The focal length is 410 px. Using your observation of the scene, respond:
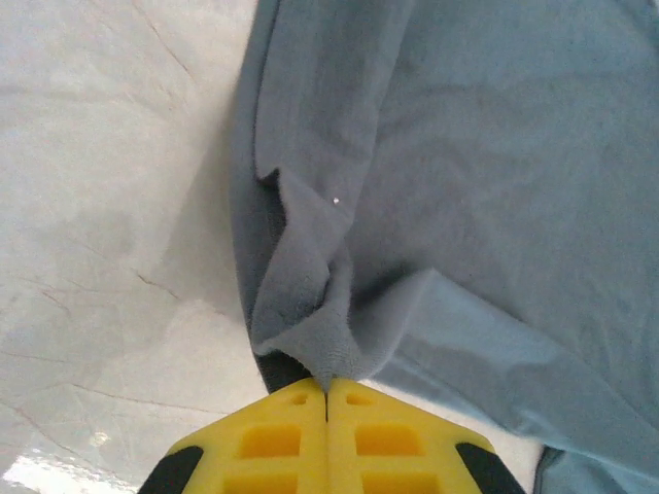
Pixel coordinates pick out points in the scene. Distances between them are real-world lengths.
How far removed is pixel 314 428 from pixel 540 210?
313 millimetres

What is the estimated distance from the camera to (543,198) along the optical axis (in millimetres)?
322

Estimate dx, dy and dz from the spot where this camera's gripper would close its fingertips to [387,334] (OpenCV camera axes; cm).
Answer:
(3.5, 1.3, 13.3)

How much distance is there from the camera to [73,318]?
0.171m

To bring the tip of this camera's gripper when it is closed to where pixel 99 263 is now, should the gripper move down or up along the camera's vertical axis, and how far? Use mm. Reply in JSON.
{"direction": "up", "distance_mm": 28}

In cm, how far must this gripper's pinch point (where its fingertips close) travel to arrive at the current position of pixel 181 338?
12.2

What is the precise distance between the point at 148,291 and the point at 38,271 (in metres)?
0.043

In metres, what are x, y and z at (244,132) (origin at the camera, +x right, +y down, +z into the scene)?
(-0.039, -0.058, 0.201)

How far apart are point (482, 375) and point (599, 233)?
0.190m

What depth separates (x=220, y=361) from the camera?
0.202 metres

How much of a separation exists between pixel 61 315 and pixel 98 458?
66 mm

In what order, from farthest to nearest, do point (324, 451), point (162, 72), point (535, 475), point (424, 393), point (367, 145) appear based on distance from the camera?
point (535, 475), point (424, 393), point (367, 145), point (162, 72), point (324, 451)

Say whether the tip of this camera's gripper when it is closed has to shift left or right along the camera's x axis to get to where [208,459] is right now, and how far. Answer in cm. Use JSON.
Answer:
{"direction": "left", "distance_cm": 1.8}

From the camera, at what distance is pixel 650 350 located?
0.413 m

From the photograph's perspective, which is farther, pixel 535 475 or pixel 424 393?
pixel 535 475

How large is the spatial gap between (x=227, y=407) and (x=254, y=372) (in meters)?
0.022

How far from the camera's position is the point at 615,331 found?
379 mm

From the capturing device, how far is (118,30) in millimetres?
177

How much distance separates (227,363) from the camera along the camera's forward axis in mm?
204

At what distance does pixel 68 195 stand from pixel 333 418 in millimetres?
156

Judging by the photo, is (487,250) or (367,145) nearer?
(367,145)

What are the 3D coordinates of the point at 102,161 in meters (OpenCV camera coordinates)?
(-0.096, -0.038, 0.175)

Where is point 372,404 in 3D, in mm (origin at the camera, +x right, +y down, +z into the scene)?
(9, 30, 76)

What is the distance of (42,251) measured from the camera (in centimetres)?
16.5

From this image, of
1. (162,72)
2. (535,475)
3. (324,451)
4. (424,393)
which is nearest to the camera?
(324,451)

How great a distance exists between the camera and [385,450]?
0.236ft

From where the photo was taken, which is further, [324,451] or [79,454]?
[79,454]
